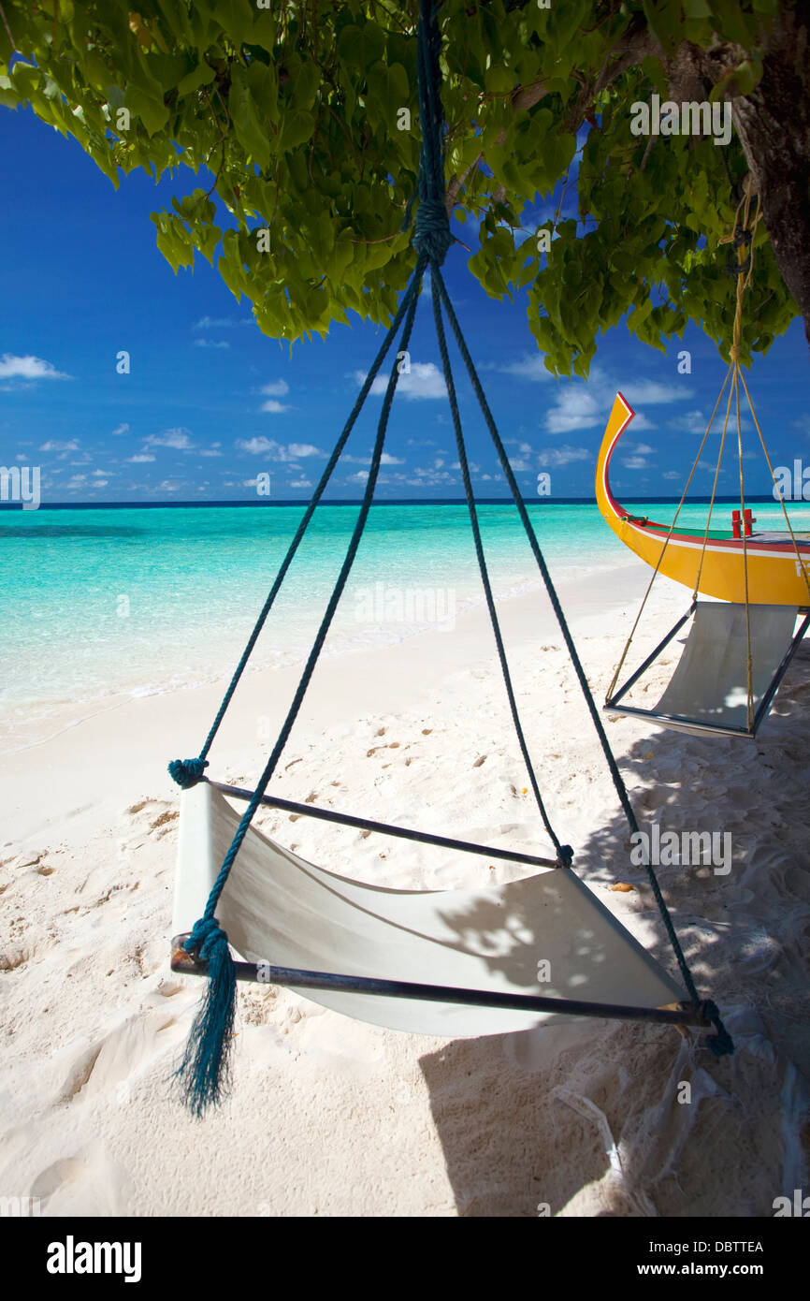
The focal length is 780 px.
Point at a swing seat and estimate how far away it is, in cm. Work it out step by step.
Position in the image: (411, 933)
Endpoints: (177, 878), (684, 996)
Size in the image = sqrt((684 - 177)^2 + (996 - 878)^2) = 521 px
True size: about 87.6 cm
Distance from the camera = focal length * true size / size in the image = 780 * 87.6 / 521 = 131.1 cm
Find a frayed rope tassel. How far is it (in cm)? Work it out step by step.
Position in the image: (210, 1021)
Endpoints: (200, 1118), (216, 920)
Size in the image = sqrt((216 - 200)^2 + (1118 - 920)^2) = 199 px
True size: about 23.1 cm
Distance from the camera = focal length * true size / size in the image = 780 * 23.1 / 199 = 90.5 cm
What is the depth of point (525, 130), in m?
1.314
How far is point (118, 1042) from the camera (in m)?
1.389
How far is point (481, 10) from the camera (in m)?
1.128
